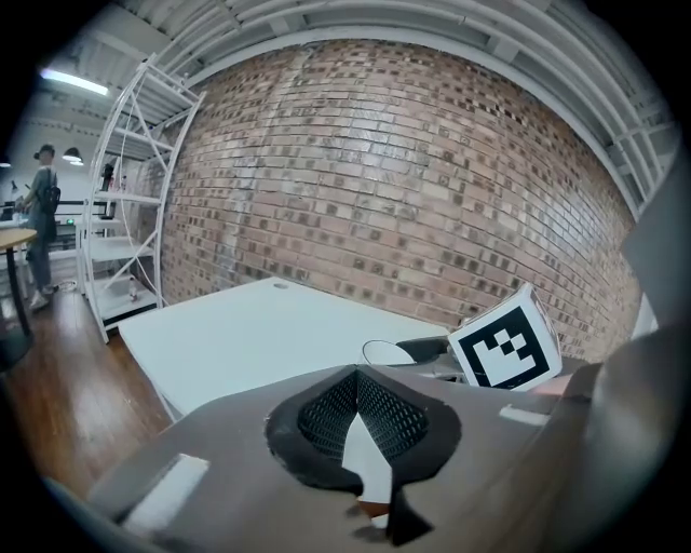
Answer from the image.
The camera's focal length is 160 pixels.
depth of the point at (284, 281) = 70 centimeters
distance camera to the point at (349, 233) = 65 centimeters
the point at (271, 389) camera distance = 7 centimeters
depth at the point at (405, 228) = 62 centimeters
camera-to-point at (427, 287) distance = 64 centimeters
